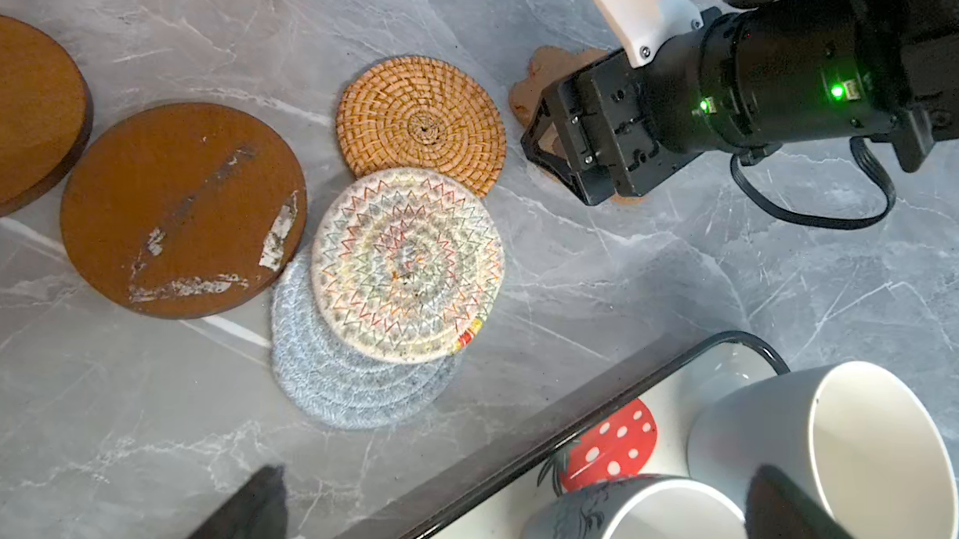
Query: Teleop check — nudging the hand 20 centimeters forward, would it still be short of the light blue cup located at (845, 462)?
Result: No
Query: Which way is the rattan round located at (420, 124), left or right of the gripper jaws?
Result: Left
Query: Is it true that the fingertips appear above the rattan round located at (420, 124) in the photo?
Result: No
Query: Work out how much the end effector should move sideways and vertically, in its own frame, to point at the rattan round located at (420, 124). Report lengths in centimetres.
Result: 5.9 centimeters to the left; 2.4 centimeters down
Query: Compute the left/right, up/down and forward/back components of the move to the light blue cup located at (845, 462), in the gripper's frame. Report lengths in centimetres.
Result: 17.4 centimeters to the right; 15.2 centimeters down; 12.6 centimeters forward
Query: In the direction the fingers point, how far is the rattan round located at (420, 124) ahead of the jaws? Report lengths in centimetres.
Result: Approximately 26.1 centimeters
